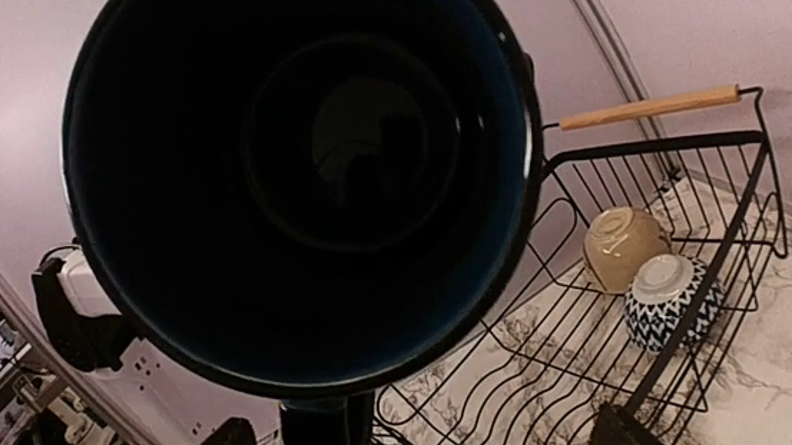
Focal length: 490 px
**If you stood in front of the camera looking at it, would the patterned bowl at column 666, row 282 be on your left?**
yes

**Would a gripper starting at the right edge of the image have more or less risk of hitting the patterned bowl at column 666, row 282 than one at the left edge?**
more

